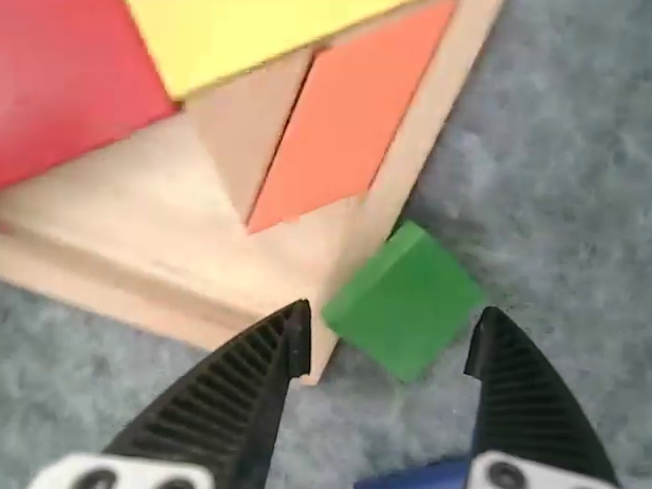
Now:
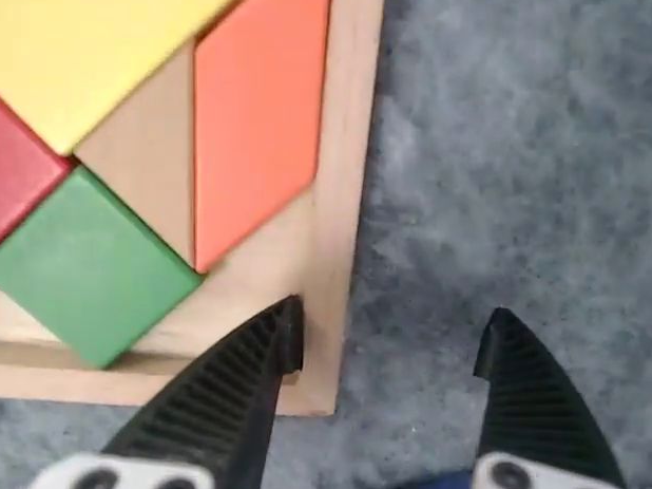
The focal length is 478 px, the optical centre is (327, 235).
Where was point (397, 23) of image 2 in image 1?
[492, 78]
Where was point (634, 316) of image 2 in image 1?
[643, 331]
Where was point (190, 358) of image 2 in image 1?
hidden
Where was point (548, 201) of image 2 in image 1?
[589, 230]
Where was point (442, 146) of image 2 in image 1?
[513, 178]
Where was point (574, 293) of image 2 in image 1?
[599, 307]
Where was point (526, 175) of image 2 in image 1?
[575, 208]
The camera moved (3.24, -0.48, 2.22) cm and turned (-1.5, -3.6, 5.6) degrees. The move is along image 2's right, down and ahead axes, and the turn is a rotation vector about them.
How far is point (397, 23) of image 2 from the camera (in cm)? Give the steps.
Same point in image 1: (492, 78)
Lens distortion: small
With the camera's turn undone = (492, 78) rotated by (1.5, 3.6, -5.6) degrees = (511, 43)
Disparity in x = 511 - 397 = 114 px
Pixels from centre = 511 - 327 = 184 px
Depth = (focal length * move right - pixels from centre * move ahead) / disparity = (478 * 3.24 - 184 * 2.22) / 114 = (1548.72 - 408.48) / 114 = 1140.24 / 114 = 10.0 cm
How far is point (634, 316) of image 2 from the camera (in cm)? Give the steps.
Same point in image 1: (643, 331)
Lens distortion: small
With the camera's turn undone = (643, 331) rotated by (1.5, 3.6, -5.6) degrees = (694, 288)
Disparity in x = 694 - 634 = 60 px
Pixels from centre = 694 - 327 = 367 px
Depth = (focal length * move right - pixels from centre * move ahead) / disparity = (478 * 3.24 - 367 * 2.22) / 60 = (1548.72 - 814.74) / 60 = 733.98 / 60 = 12.2 cm
